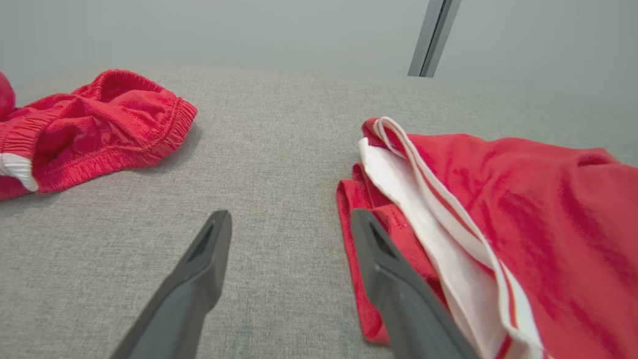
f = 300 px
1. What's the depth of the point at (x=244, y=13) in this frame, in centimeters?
Along the camera's viewing axis, the point at (x=244, y=13) is 56.2 centimeters out.
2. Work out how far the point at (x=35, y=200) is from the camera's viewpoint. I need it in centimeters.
Along the camera's viewing axis, the point at (x=35, y=200) is 17.8 centimeters out.
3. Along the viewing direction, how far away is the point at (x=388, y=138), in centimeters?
The camera is separated from the point at (x=388, y=138) by 19.7 centimeters.
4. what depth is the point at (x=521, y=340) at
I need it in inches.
The point at (x=521, y=340) appears at a camera distance of 4.3 inches.
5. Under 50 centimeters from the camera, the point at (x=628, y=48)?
no
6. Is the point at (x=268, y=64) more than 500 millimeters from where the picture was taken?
yes
